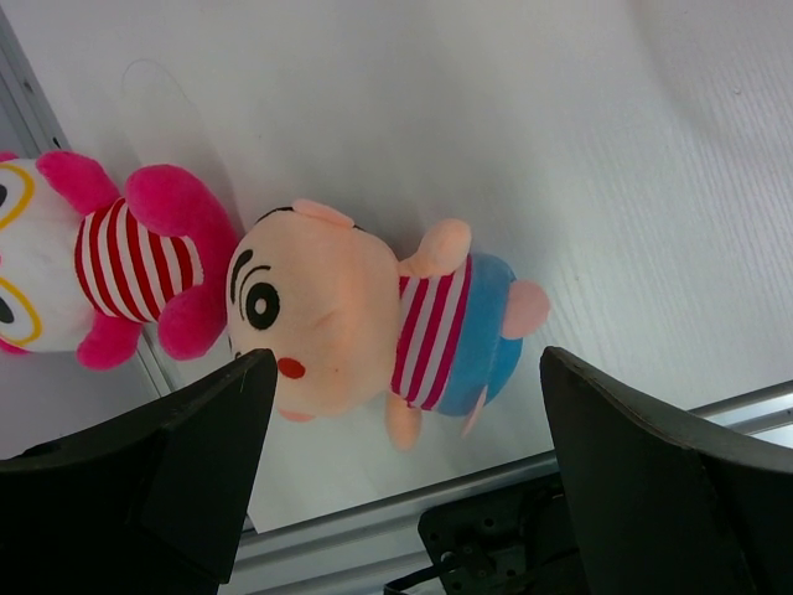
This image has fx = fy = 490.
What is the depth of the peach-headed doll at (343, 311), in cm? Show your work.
Actual size ≈ 15.2 cm
Endpoints: (227, 280), (517, 358)
Apparent size = √((517 - 227)² + (358 - 280)²) = 300 px
Depth = focal length · actual size / apparent size = 490 · 15.2 / 300 = 24.8 cm
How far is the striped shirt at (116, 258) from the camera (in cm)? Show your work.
Actual size ≈ 6.5 cm
Endpoints: (78, 235), (175, 294)
Apparent size = √((175 - 78)² + (294 - 235)²) = 114 px
Depth = focal length · actual size / apparent size = 490 · 6.5 / 114 = 27.9 cm
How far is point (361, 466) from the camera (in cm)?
34.4
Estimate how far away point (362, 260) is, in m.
0.234
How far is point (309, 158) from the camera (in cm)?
30.8
